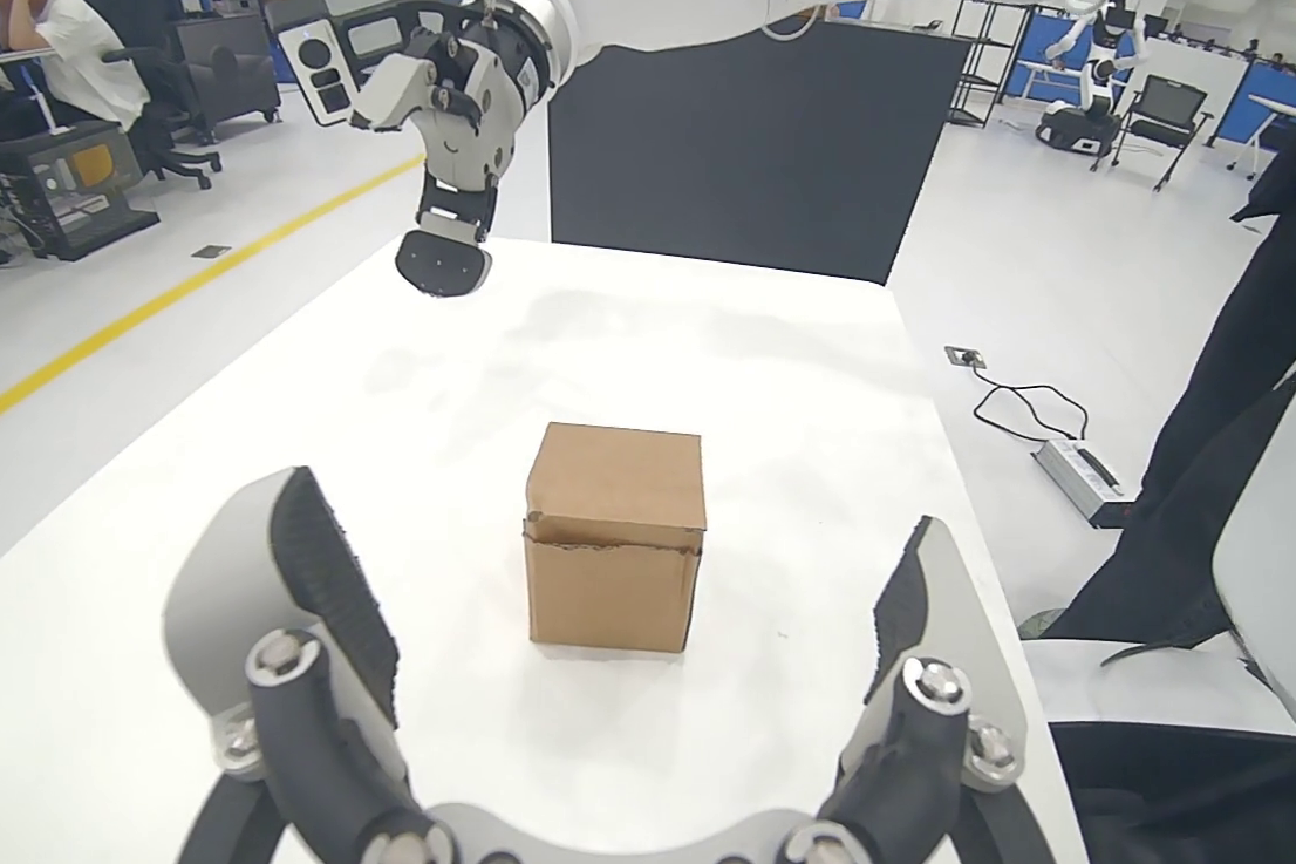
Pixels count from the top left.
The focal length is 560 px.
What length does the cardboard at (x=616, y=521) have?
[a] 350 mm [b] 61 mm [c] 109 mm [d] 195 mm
[c] 109 mm
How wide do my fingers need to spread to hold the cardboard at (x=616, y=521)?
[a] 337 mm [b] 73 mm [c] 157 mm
[b] 73 mm
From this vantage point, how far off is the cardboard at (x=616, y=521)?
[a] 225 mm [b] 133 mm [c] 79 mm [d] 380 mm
[a] 225 mm
